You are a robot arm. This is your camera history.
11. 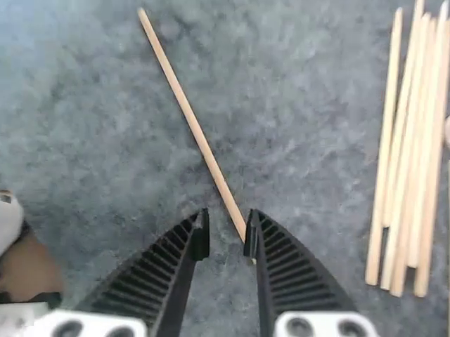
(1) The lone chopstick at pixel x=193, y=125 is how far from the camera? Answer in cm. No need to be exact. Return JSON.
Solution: {"result_cm": 20}
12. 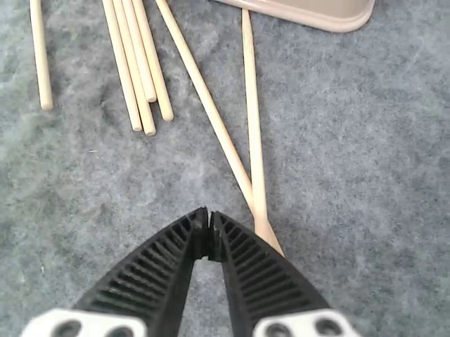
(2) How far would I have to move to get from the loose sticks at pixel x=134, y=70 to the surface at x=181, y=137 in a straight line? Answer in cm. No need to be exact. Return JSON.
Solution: {"result_cm": 5}
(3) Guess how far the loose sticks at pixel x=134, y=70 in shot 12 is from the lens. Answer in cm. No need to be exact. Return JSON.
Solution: {"result_cm": 17}
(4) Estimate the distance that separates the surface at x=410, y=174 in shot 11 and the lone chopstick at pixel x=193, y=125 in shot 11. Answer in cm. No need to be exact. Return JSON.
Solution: {"result_cm": 14}
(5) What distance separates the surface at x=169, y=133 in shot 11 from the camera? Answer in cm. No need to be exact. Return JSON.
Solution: {"result_cm": 20}
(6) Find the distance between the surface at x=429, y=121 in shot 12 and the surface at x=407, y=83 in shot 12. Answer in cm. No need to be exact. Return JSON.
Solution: {"result_cm": 2}
